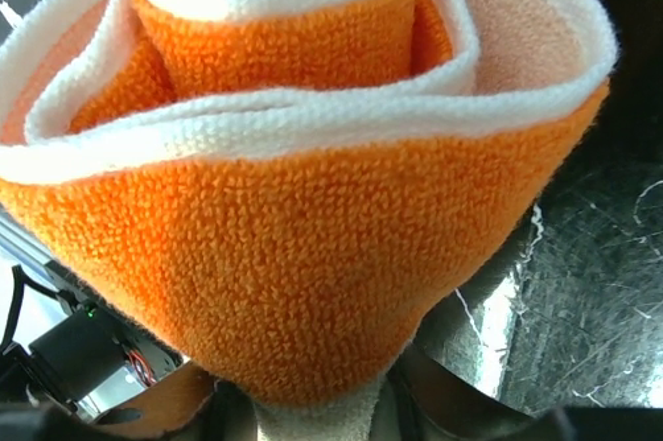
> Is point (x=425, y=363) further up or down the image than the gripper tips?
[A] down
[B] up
[A] down
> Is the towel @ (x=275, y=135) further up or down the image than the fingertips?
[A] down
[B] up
[B] up
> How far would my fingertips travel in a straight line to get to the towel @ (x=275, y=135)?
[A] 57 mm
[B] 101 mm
[B] 101 mm
